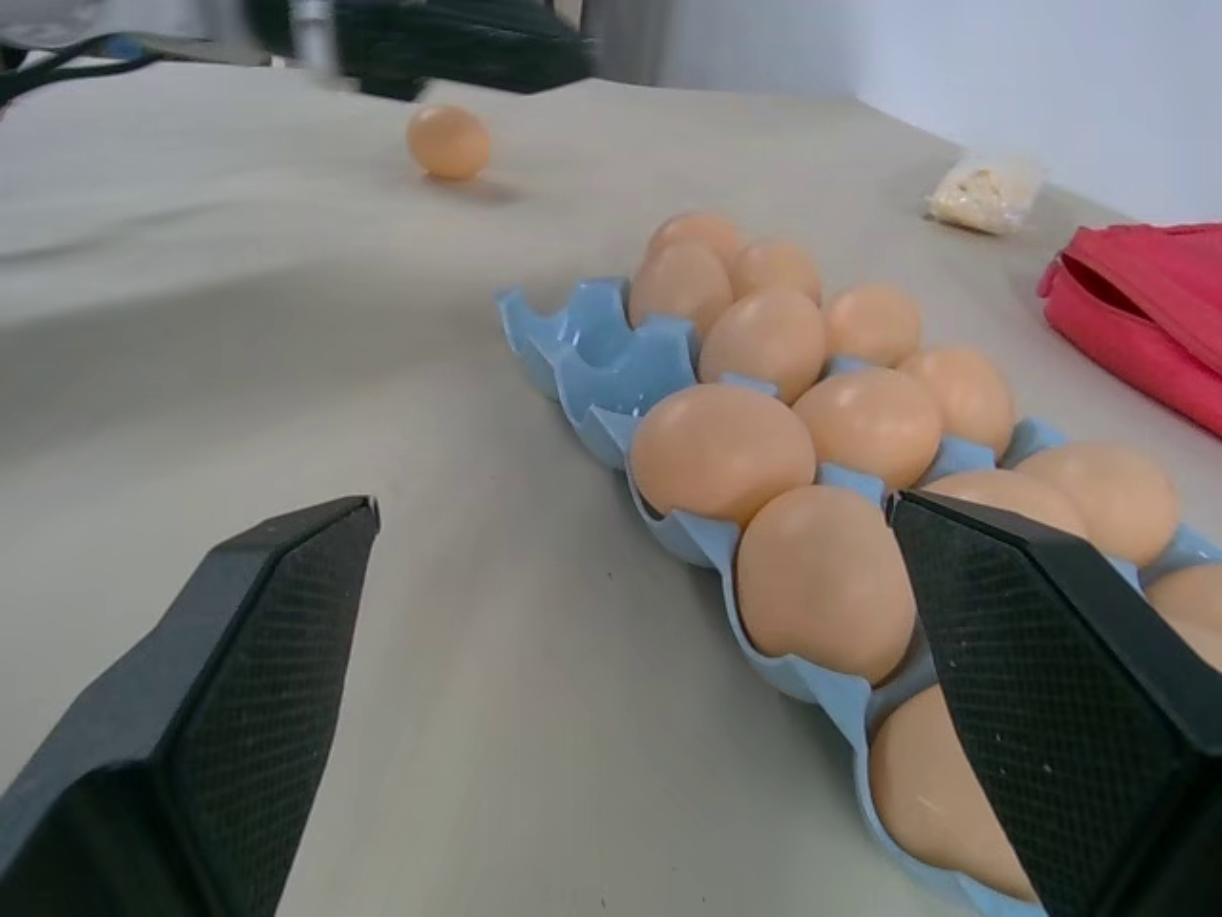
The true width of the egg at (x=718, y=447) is 4.8 cm.
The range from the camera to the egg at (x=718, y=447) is 19.4 cm.
